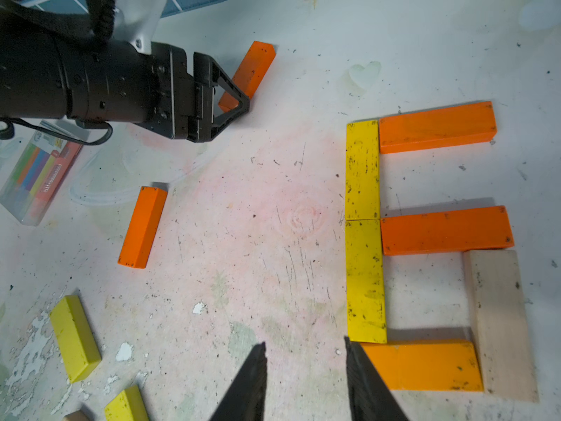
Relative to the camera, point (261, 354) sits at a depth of 9 centimetres.
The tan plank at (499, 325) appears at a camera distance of 15 centimetres.
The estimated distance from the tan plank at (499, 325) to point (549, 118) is 16 centimetres.
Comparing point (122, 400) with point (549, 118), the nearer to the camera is point (549, 118).
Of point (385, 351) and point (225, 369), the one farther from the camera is point (225, 369).
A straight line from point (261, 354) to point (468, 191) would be 20 centimetres long.
